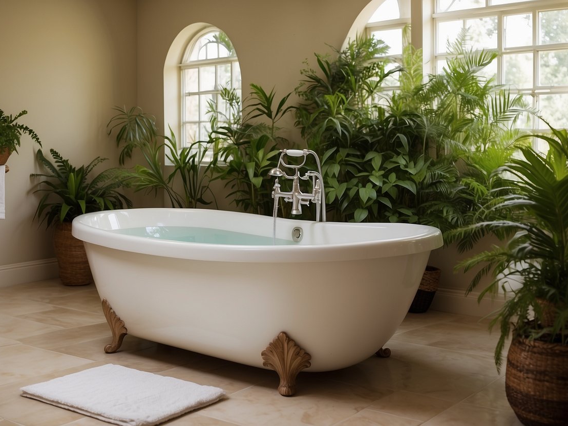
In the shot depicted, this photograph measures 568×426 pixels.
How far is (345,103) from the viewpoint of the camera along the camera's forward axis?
4261mm

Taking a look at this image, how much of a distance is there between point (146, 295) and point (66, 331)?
0.98 metres

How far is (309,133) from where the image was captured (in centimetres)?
446

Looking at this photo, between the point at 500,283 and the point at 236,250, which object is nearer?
the point at 236,250

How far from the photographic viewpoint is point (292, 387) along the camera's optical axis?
8.95 ft

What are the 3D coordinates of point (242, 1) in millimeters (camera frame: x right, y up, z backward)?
(-334, 1706, -5148)

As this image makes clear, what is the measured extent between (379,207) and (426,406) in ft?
5.78

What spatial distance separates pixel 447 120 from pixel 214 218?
1.60 m

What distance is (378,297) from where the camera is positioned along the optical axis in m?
2.68

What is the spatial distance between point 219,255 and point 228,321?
34 cm

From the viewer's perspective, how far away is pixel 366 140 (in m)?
4.27

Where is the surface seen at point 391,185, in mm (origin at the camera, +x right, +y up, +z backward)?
(665, 170, -3983)

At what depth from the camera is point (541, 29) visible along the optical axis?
404cm

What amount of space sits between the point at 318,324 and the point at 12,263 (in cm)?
332

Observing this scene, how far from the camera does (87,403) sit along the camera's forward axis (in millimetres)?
2564

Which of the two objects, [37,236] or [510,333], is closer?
[510,333]

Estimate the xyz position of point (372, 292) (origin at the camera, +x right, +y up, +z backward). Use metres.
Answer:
(0.36, -0.33, -2.65)

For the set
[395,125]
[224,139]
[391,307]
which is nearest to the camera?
[391,307]

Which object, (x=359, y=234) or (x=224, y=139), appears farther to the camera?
(x=224, y=139)

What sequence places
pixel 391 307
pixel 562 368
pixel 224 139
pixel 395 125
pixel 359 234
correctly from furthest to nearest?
pixel 224 139, pixel 395 125, pixel 359 234, pixel 391 307, pixel 562 368

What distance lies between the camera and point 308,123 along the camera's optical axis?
4417mm

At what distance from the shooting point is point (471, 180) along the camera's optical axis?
3.73 m

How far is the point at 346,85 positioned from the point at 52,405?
2.80 metres
